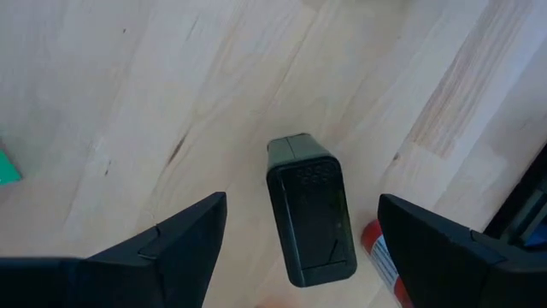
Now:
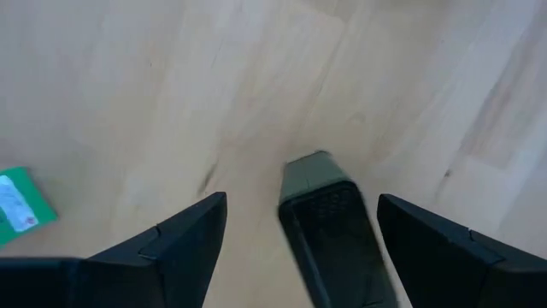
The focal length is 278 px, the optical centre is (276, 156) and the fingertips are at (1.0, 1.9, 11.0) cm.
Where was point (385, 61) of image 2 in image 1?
[349, 51]
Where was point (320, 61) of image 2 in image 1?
[291, 44]
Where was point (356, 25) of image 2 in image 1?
[325, 15]
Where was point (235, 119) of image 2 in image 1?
[207, 93]
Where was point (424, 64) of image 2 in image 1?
[382, 57]
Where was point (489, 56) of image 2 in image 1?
[438, 54]
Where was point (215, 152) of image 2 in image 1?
[187, 124]
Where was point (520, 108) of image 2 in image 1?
[461, 103]
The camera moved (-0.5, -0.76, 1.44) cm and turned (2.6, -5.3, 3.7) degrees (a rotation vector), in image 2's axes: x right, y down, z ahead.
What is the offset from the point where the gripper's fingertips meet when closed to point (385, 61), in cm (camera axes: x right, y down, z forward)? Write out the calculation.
Same point in image 1: (349, 51)
Lens distortion: small
Corrected for the turn = (349, 51) rotated by (-2.6, 5.3, -3.7) degrees = (369, 57)
Parallax in x = 369 − 385 = -16 px
Pixels from centre = 369 − 276 = 93 px
Depth = (focal length × move right − pixels from centre × move ahead) / parallax = (278 × (-0.5) − 93 × 1.44) / (-16) = (-139 − 133.92) / (-16) = -272.92 / (-16) = 17.1 cm
Right of the camera = (x − centre x) × depth / focal length = (385 − 276) × 17.1 / 278 = 6.7 cm
Down from the camera = (y − centre y) × depth / focal length = (61 − 156) × 17.1 / 278 = -5.8 cm
From the fingertips = (right, down, depth) − fingertips = (6.7, -5.8, 17.1) − (1.0, 1.9, 11.0) = (5.7, -7.7, 6.1) cm
Between the fingers? no
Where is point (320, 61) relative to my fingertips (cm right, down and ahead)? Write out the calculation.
Same point in image 1: (291, 44)
Lens distortion: small, but there's too little parallax to triangulate reliably
Depth by eye ≈ 16.8 cm
Right of the camera = (x − centre x) × depth / focal length = (320 − 276) × 16.8 / 278 = 2.7 cm
Down from the camera = (y − centre y) × depth / focal length = (61 − 156) × 16.8 / 278 = -5.7 cm
From the fingertips = (right, down, depth) − fingertips = (2.7, -5.7, 16.8) − (1.0, 1.9, 11.0) = (1.7, -7.6, 5.8) cm
Between the fingers? no
